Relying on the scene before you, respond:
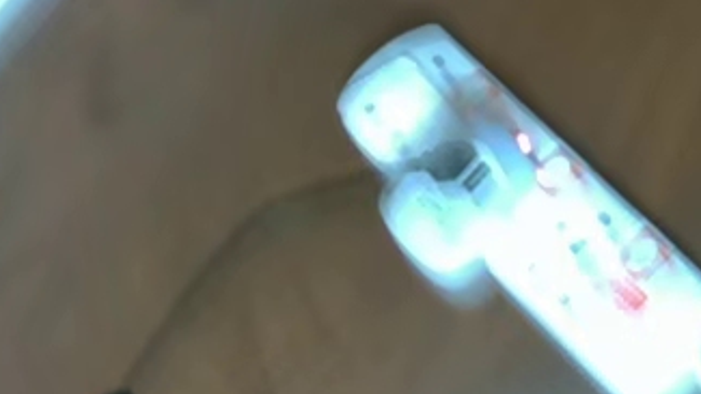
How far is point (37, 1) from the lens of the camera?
0.46 meters

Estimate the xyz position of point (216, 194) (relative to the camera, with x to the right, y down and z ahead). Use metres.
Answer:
(-0.071, -0.001, 0.407)

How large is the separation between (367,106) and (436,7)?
2.64 inches

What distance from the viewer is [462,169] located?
29.6 cm

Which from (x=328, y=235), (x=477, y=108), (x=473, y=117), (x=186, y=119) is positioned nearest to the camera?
(x=473, y=117)

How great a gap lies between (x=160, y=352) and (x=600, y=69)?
0.939 ft

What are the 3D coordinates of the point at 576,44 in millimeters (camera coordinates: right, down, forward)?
(113, -77, 335)

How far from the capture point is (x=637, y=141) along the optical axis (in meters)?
0.32

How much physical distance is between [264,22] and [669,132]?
225 millimetres

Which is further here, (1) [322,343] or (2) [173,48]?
(2) [173,48]

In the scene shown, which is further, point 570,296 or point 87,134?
point 87,134

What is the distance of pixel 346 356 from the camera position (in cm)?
37.8

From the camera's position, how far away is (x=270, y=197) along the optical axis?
1.297 feet

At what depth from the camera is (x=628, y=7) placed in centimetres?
32.6

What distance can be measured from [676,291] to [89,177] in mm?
332

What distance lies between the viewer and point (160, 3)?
0.42 meters

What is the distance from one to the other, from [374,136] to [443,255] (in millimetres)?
76

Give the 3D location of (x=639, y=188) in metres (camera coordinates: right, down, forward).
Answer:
(0.141, -0.004, 0.323)

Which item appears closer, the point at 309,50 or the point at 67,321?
the point at 309,50

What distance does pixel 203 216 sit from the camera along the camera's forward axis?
0.41m

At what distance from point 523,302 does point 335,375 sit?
108mm

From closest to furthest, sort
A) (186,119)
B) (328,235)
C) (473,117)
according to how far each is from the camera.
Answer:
1. (473,117)
2. (328,235)
3. (186,119)

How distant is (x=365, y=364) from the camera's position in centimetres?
37.4
